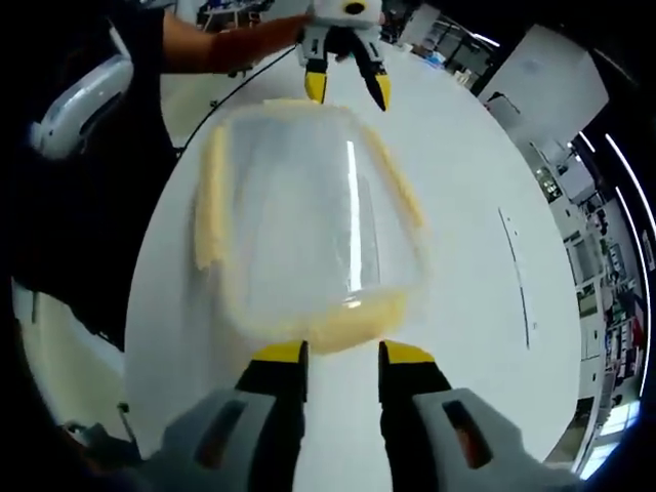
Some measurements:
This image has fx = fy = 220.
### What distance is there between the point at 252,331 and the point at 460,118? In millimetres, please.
817

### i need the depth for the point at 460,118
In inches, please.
21.9

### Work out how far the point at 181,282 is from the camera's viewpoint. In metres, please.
0.161

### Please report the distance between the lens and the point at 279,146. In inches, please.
10.2

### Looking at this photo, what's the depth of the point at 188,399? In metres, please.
0.119

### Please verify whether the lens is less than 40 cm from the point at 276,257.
yes

